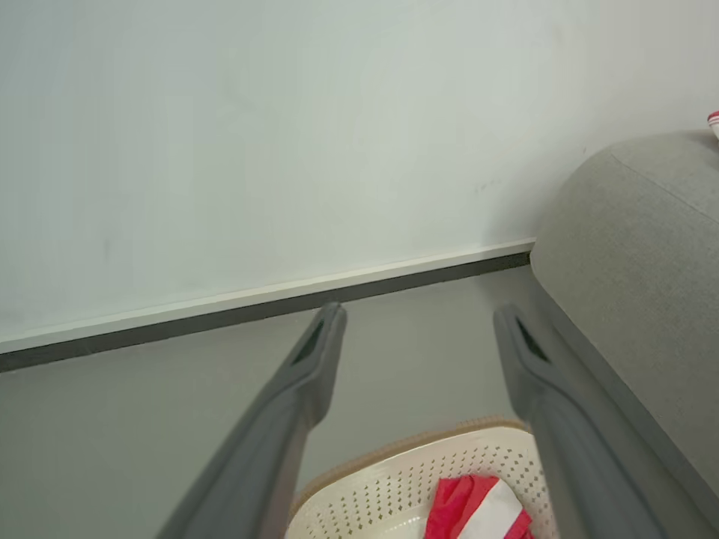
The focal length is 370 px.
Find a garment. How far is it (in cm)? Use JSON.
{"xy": [476, 506], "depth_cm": 41.3}
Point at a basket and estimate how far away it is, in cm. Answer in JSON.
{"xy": [366, 500], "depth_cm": 38.7}
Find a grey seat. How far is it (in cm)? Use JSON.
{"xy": [716, 279], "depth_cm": 36.2}
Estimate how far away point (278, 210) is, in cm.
53.8
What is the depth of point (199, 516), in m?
0.052
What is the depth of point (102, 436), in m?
0.490
